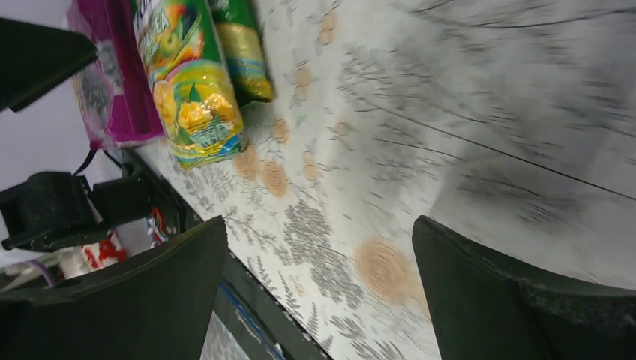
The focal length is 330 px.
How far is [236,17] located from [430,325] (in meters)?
0.217

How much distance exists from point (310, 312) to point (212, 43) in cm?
20.8

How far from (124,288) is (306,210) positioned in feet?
0.527

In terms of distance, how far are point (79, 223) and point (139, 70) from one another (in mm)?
195

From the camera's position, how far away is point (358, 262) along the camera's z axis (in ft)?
0.680

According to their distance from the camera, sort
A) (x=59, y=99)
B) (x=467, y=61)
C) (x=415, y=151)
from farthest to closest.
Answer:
(x=59, y=99)
(x=415, y=151)
(x=467, y=61)

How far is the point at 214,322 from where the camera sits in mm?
422

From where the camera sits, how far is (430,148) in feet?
0.501

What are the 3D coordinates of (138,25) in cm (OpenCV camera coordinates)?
(-14.1, -12.2, 24.7)

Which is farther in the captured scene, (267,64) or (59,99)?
(59,99)

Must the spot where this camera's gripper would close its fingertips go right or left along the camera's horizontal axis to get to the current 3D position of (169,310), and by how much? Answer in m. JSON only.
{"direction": "left", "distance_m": 0.043}

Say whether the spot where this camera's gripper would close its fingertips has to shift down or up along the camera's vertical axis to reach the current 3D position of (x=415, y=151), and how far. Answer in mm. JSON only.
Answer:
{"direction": "up", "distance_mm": 34}

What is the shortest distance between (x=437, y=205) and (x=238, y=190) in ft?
0.615

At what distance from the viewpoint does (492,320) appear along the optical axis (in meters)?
0.080

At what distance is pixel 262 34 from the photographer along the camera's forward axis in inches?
8.49

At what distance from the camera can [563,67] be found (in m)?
0.111

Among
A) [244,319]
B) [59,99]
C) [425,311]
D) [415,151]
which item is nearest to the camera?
[415,151]

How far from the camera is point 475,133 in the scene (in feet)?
0.449

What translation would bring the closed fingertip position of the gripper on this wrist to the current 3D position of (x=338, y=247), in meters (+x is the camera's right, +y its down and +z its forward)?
(0.012, 0.024, 0.067)

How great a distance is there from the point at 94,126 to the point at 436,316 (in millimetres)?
390

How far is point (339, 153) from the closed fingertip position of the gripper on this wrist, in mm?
59

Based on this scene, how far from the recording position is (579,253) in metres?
0.121

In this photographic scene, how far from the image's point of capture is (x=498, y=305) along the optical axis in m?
0.077

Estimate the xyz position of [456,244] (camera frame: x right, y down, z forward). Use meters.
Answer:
(0.043, 0.020, 0.104)

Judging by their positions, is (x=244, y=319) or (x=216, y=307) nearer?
(x=244, y=319)

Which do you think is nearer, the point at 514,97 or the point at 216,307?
the point at 514,97

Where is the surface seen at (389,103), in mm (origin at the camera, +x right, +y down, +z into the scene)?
(34, -40, 162)
